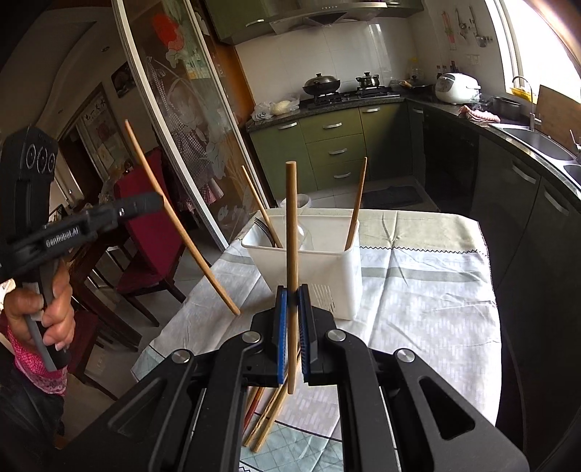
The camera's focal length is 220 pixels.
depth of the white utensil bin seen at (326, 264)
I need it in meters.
About 0.24m

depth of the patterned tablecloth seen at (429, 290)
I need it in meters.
About 0.31m

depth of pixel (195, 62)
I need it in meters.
About 0.95m

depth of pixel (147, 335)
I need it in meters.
About 1.33m

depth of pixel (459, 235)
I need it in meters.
About 0.37m

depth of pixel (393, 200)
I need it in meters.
About 1.64m

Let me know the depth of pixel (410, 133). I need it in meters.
About 1.45m

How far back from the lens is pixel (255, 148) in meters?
About 1.69m

